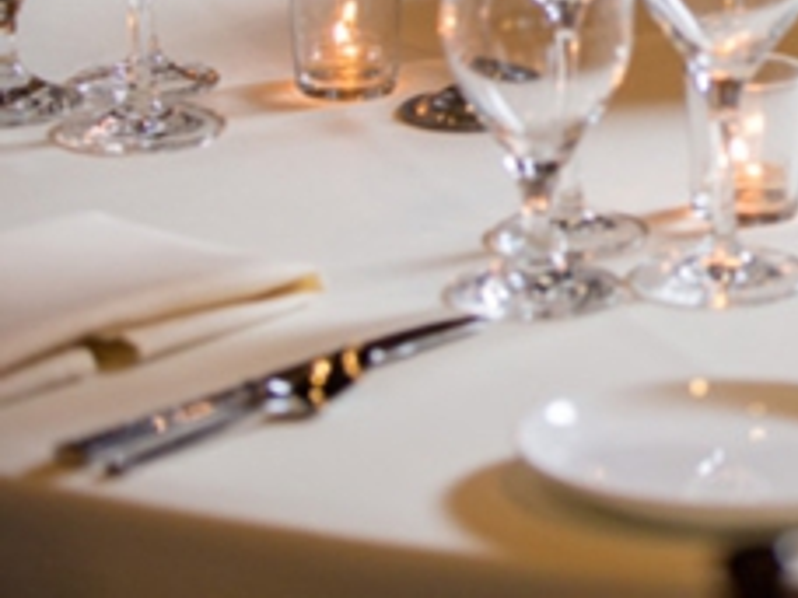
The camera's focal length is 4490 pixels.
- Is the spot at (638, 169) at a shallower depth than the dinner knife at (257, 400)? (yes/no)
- no
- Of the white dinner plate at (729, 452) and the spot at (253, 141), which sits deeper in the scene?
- the spot at (253, 141)
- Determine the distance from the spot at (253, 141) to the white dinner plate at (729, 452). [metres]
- approximately 0.41 meters
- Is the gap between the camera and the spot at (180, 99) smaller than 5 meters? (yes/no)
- yes
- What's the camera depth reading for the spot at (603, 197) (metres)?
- approximately 1.97 meters
